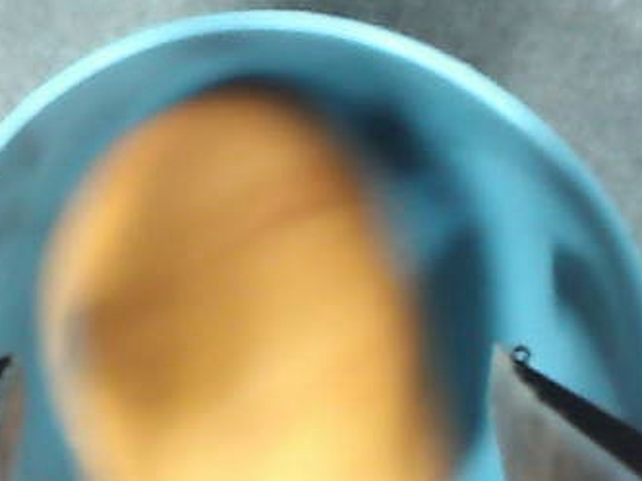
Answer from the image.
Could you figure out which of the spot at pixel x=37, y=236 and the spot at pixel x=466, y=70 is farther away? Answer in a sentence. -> The spot at pixel x=37, y=236 is the farther one.
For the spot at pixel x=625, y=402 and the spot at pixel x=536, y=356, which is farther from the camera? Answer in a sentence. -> The spot at pixel x=536, y=356 is more distant.
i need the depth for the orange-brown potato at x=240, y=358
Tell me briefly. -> Maybe 0.133 metres.
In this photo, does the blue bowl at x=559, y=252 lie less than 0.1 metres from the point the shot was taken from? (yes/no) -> No
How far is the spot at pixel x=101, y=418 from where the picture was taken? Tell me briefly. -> 0.143 metres, roughly.
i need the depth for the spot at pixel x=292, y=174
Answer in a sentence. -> I'd estimate 0.138 metres.
